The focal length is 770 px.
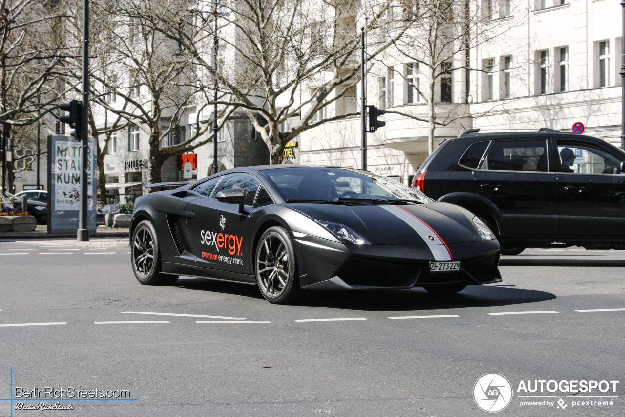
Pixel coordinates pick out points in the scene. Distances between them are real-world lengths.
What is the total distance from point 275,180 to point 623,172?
5609 mm

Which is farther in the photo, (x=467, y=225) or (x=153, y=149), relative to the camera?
(x=153, y=149)

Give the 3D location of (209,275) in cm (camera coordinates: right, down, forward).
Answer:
(-109, 71, 811)

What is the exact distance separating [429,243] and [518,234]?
4750 mm

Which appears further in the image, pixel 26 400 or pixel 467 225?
pixel 467 225

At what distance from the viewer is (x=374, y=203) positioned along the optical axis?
7320mm

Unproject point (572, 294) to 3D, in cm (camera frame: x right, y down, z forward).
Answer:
(265, 87, 781)

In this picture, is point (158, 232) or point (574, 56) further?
point (574, 56)

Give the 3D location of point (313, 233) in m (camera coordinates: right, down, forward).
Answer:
(0.01, 0.22, 6.69)

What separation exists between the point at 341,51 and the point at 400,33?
221 cm

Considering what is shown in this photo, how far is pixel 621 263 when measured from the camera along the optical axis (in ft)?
38.3

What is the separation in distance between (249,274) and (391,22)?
21.1 metres

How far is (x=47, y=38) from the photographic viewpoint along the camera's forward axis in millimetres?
32812

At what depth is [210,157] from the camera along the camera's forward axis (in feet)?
166

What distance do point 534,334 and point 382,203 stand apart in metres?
2.26

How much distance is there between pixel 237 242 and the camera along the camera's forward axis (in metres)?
7.62

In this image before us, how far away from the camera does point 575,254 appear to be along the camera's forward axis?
563 inches

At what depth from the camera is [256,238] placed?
7.38m

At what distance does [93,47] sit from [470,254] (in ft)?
82.9

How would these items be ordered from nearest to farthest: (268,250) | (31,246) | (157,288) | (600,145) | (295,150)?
(268,250) < (157,288) < (600,145) < (31,246) < (295,150)

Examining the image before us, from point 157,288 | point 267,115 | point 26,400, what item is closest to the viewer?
point 26,400

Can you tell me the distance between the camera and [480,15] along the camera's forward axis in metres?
29.5

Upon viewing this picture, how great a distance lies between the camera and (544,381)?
4129mm
